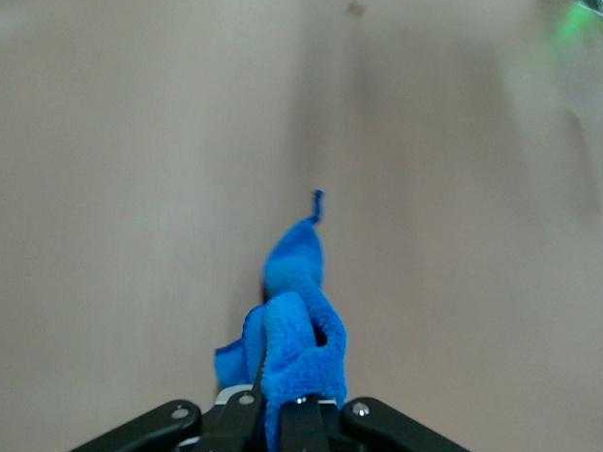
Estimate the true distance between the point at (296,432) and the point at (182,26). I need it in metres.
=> 0.504
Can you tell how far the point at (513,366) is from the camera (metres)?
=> 0.403
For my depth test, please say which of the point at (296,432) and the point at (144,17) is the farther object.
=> point at (144,17)
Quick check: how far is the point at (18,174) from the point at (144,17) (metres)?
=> 0.245
